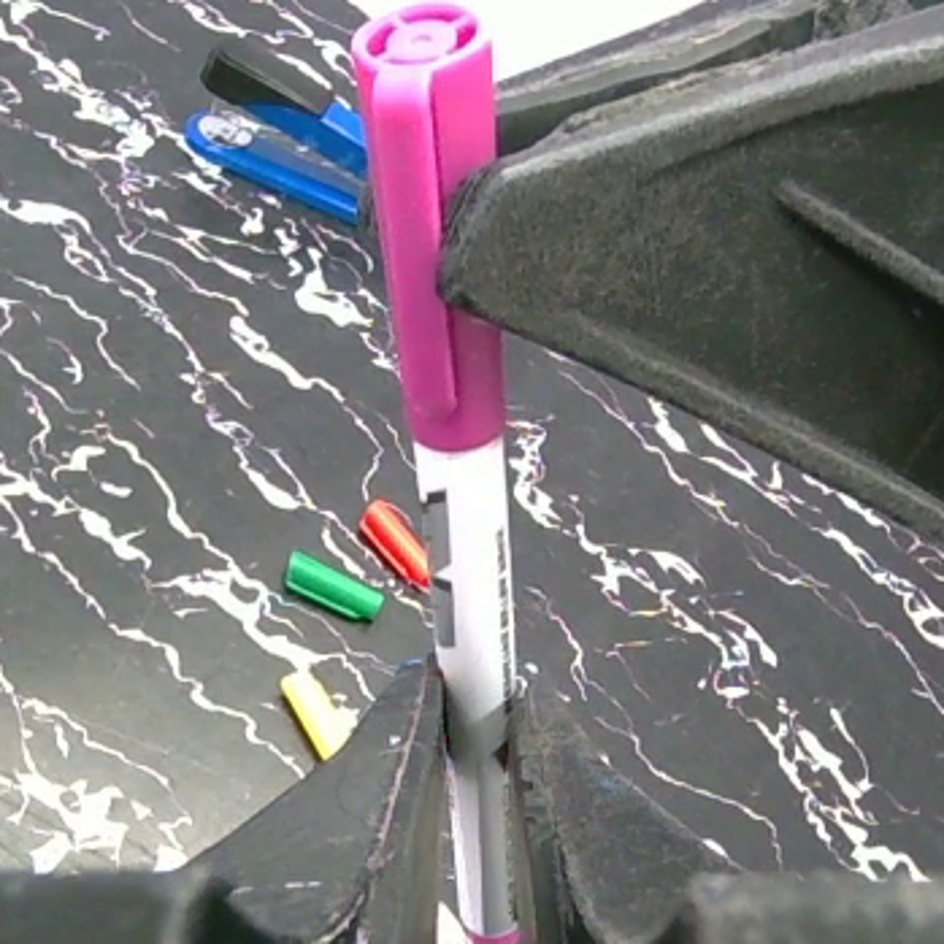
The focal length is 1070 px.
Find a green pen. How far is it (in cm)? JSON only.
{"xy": [325, 585], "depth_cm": 42.6}
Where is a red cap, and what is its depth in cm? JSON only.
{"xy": [385, 523], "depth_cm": 45.3}
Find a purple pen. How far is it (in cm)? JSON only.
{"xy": [428, 82], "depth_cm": 9.1}
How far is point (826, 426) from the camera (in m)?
0.122
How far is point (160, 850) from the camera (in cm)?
35.2
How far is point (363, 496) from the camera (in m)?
0.472
